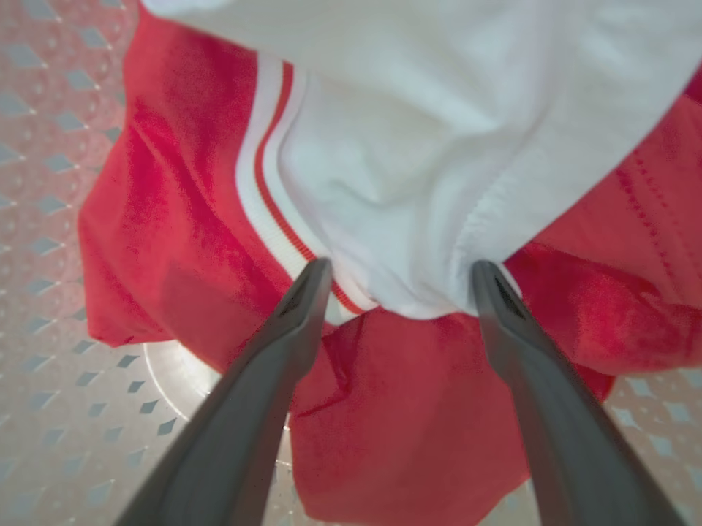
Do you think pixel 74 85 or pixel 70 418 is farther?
pixel 70 418

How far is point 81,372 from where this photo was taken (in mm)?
121

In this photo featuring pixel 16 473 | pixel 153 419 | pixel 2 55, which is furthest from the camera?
pixel 153 419

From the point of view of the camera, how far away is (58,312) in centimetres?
11.1

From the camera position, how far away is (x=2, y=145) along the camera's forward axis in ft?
0.275

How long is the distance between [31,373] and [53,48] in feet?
0.278

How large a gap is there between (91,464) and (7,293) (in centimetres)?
5.9

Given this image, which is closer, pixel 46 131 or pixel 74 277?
pixel 46 131

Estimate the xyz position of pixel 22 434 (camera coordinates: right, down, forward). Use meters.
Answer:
(-0.089, 0.046, 0.102)

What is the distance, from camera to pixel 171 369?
155 millimetres

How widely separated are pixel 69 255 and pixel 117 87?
5.0 cm

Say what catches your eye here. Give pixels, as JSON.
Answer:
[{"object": "clothing", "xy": [399, 161]}]

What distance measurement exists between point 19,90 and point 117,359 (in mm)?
90

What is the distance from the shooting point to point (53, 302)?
109mm

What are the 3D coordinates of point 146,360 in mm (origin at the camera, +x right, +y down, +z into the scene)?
(-79, 38, 148)

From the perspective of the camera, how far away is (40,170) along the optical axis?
0.309 ft

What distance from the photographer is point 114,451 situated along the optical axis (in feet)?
0.412

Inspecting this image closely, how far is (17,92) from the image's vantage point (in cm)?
8.3
